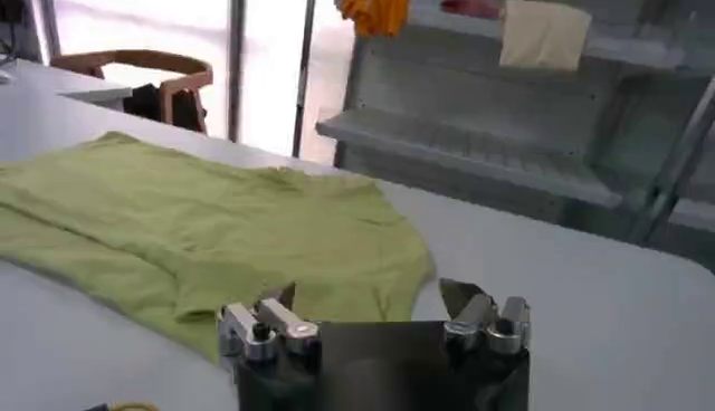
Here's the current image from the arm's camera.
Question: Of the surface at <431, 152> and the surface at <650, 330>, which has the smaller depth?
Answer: the surface at <650, 330>

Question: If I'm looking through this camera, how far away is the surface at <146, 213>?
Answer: 39 cm

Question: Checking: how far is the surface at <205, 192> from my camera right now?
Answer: 46 cm

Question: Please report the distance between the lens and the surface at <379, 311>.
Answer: 31 cm

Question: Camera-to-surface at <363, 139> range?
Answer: 112 cm

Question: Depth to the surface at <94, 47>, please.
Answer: 205 cm

